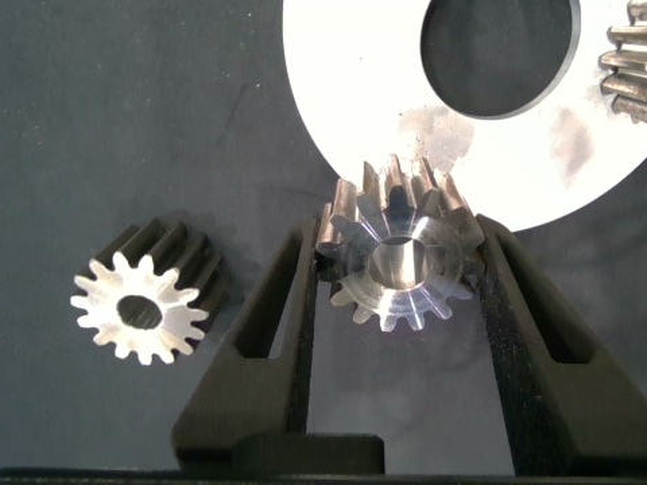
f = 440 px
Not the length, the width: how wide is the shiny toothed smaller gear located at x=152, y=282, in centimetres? approximately 5 cm
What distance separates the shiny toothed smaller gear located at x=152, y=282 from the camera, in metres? approximately 0.15 m
